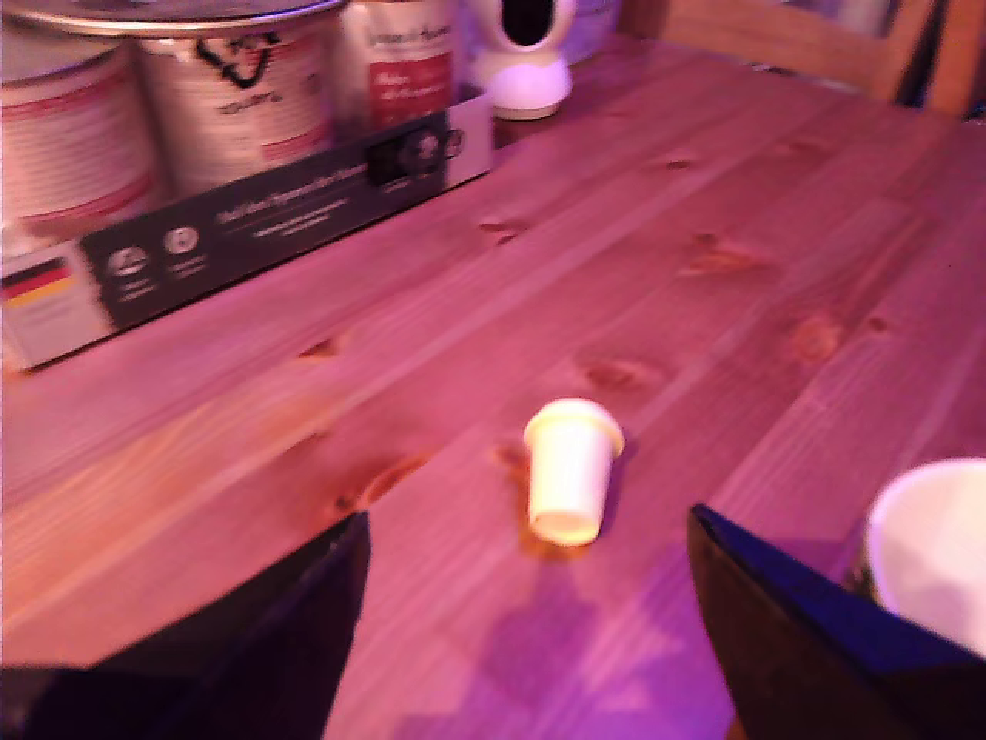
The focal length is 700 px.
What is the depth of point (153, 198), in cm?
32.6
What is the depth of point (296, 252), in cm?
39.0
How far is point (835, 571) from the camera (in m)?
0.25
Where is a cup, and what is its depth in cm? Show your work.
Position in the image: (573, 438)
Edges: (544, 538), (586, 399)
Span in the image = √((586 − 544)² + (538 − 399)²) = 145 px
Real span ≈ 5.2 cm
Depth = focal length × real span ÷ span in the image = 700 × 5.2 ÷ 145 = 25.1 cm
